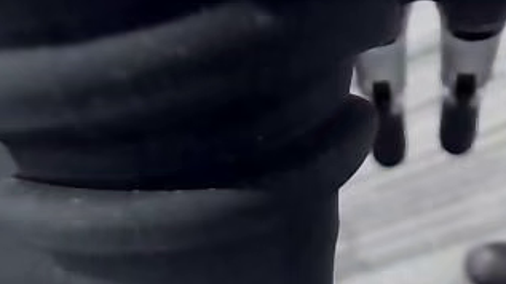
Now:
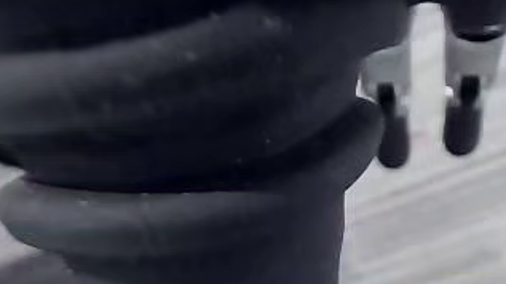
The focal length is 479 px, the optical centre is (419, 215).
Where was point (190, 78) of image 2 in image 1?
on the gripper
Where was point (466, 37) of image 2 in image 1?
on the gripper
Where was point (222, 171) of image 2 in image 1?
on the gripper
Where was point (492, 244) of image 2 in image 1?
out of view
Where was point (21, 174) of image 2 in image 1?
on the gripper
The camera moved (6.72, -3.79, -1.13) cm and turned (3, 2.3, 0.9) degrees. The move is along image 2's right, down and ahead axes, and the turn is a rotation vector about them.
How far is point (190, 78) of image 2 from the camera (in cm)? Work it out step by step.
Same point in image 1: it moves with the camera, so can't triangulate
Depth by eye: about 4.3 cm
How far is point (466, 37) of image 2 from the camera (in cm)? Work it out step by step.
Same point in image 1: it moves with the camera, so can't triangulate
Depth by eye: about 11.7 cm
